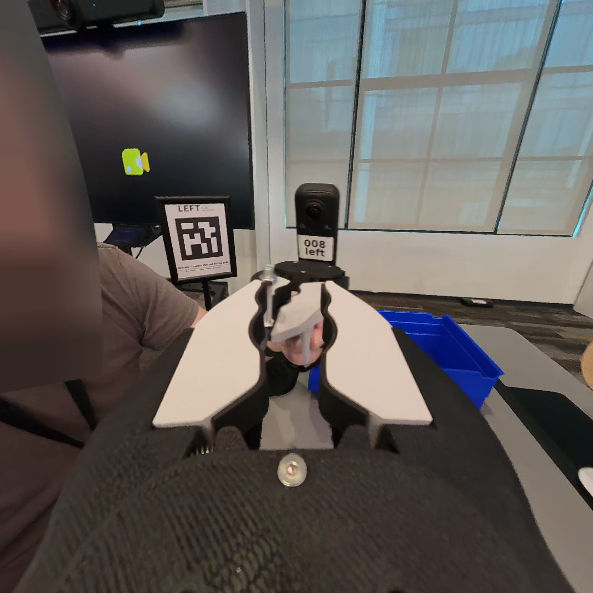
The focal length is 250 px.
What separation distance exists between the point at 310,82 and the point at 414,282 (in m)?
2.34

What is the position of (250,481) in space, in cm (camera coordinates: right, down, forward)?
(-0.9, 3.6, 4.9)

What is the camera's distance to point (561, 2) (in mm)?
1998

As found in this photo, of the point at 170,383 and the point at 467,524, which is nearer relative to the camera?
the point at 467,524

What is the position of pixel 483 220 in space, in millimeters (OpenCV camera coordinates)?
(1959, -801, 2606)

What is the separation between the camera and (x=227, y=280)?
9.348 feet

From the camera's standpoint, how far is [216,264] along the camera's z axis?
0.98 meters

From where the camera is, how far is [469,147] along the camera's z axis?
242.7cm

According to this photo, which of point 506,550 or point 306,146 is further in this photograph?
point 306,146

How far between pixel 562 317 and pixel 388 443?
11.742 feet

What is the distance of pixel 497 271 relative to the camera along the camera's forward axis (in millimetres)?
2685

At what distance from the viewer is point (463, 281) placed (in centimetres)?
277.8

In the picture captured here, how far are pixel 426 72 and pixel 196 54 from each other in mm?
2180

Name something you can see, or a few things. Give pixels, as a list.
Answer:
- bolt (268, 301)

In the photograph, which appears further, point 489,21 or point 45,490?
point 489,21

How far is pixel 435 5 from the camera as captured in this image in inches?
83.74

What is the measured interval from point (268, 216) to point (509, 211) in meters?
2.52

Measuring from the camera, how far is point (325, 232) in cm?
26.3
